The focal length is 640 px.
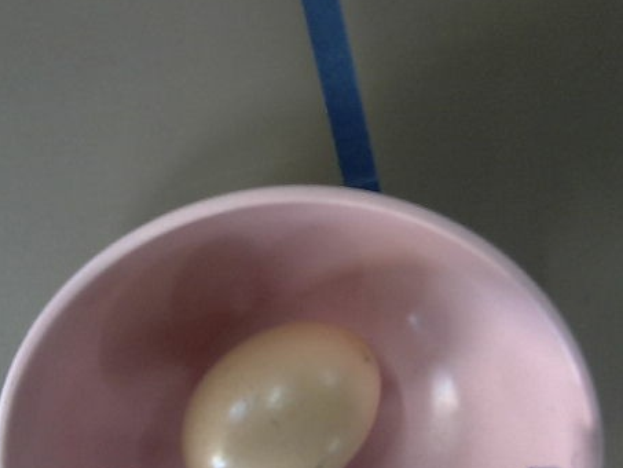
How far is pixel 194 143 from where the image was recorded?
0.176 metres

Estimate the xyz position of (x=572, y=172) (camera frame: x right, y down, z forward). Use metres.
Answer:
(0.074, -0.017, 0.186)

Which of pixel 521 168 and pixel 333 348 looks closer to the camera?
pixel 333 348

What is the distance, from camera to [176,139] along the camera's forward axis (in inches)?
6.91

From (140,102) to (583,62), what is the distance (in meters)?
0.122

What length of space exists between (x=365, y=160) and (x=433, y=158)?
0.020m

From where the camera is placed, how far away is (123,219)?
17.9 centimetres

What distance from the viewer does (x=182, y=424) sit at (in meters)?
0.183

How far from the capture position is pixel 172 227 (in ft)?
0.403

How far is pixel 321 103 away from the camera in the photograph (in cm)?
17.7

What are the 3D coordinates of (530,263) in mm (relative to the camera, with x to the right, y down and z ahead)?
(64, 9, 191)

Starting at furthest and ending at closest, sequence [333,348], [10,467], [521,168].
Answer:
[521,168], [333,348], [10,467]

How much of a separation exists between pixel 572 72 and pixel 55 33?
5.55 inches

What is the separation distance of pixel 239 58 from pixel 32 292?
0.296 feet

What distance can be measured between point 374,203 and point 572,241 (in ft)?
0.299

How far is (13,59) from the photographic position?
0.169 meters

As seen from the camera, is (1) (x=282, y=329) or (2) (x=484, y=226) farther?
(2) (x=484, y=226)

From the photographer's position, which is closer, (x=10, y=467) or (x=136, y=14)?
(x=10, y=467)

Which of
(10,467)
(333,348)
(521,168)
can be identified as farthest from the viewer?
(521,168)

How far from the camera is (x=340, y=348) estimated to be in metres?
0.165

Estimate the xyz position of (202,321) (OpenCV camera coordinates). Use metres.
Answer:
(-0.030, 0.024, 0.176)

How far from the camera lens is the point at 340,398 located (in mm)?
161
